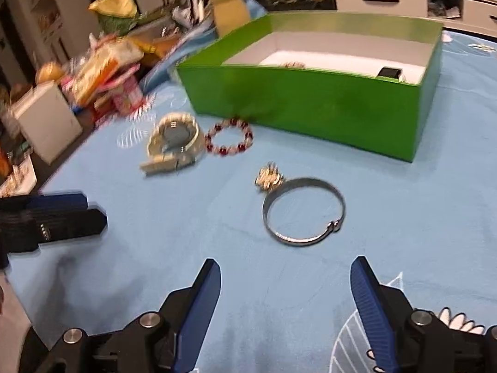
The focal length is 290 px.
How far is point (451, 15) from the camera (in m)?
1.332
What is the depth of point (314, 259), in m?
0.185
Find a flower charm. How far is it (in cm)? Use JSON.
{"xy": [270, 178], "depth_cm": 22.6}
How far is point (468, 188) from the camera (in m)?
0.196
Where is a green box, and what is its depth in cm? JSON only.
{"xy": [320, 103], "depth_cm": 23.3}
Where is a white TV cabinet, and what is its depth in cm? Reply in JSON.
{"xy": [468, 11], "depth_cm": 121.5}
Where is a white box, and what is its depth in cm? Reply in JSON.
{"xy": [47, 119], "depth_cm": 35.8}
